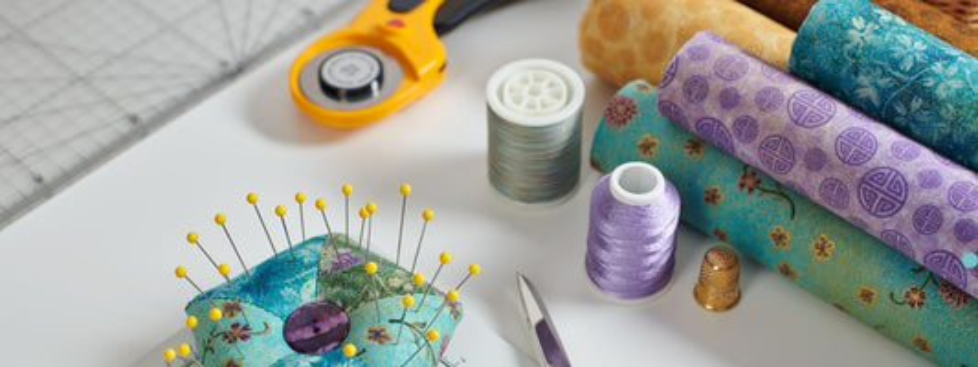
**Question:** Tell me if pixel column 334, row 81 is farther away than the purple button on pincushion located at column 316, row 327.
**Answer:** Yes

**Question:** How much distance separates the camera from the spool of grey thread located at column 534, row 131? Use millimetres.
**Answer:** Close to 658 millimetres.

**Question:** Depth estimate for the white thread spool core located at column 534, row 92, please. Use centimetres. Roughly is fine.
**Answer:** About 67 centimetres.

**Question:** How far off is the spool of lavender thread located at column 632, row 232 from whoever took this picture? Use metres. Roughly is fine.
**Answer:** About 0.63 metres from the camera.

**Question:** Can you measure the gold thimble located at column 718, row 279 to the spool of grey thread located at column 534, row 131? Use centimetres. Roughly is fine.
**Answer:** That's roughly 9 centimetres.

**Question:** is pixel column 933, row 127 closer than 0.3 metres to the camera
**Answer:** No

